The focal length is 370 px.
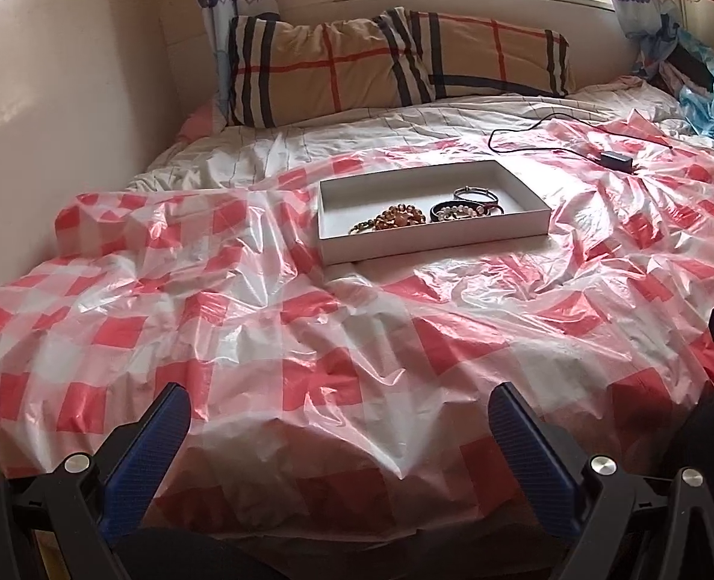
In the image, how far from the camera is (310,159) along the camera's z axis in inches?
31.86

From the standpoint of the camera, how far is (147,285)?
0.434 meters

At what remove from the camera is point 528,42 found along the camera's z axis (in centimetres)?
97.8

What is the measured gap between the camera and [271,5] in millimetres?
977

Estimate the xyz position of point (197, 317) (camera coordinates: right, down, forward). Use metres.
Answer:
(-0.147, 0.026, 0.321)

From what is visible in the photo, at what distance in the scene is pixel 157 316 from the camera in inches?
14.40

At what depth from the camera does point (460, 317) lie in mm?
282

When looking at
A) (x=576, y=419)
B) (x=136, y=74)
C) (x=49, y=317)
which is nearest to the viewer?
(x=576, y=419)

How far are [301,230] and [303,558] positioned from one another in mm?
404

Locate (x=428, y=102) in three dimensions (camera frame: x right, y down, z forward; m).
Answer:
(0.231, -0.588, 1.050)

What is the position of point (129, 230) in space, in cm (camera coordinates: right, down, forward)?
(-36.2, -9.4, 50.7)

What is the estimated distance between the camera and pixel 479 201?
488 mm

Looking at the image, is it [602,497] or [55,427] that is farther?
[55,427]

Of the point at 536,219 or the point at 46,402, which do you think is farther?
the point at 536,219

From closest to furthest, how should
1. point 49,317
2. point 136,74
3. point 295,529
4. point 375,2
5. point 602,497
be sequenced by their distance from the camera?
point 602,497
point 295,529
point 49,317
point 136,74
point 375,2

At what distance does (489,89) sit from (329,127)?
1.786ft

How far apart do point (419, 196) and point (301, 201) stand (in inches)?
7.55

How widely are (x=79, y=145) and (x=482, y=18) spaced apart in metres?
1.317

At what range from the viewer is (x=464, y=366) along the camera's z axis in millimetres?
237

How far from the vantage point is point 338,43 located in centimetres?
96.9

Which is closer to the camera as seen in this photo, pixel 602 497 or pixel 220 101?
pixel 602 497

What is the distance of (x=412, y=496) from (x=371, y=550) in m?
0.113

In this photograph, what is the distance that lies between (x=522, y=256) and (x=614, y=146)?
0.560 m
